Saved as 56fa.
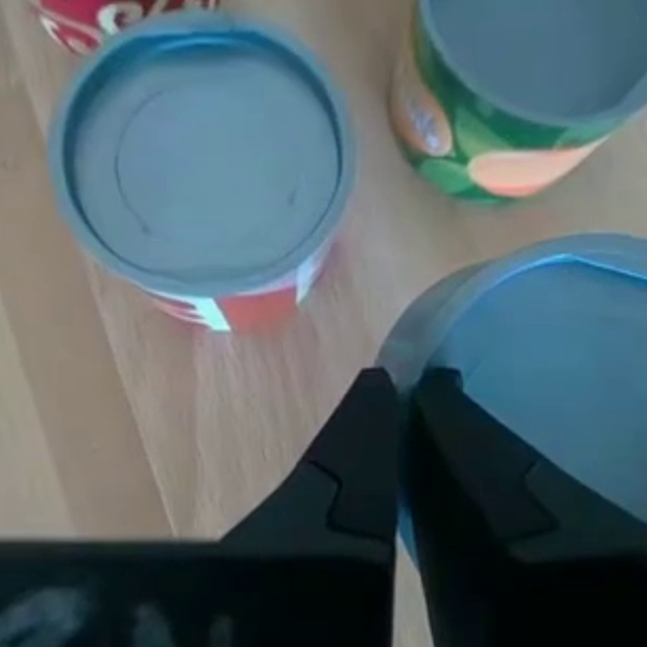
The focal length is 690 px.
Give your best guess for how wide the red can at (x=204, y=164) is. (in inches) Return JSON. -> {"result_in": 2.6}
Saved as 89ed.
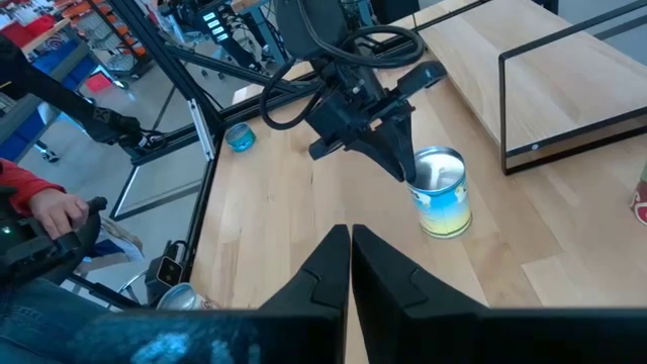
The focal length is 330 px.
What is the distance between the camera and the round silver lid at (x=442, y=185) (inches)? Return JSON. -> {"result_in": 14.1}
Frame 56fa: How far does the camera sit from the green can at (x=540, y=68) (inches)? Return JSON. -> {"result_in": 6.3}
